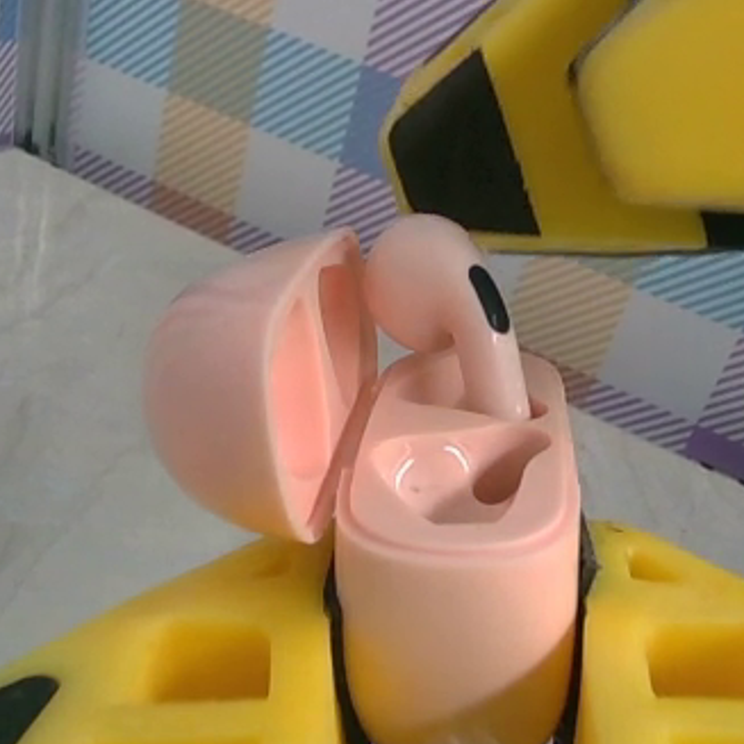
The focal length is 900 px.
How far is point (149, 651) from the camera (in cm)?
7.0
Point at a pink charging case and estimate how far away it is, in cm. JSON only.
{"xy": [458, 608], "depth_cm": 6.9}
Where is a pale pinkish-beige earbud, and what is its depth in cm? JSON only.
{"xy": [435, 292], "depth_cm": 8.6}
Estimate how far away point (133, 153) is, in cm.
82.8
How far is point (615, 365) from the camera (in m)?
0.723
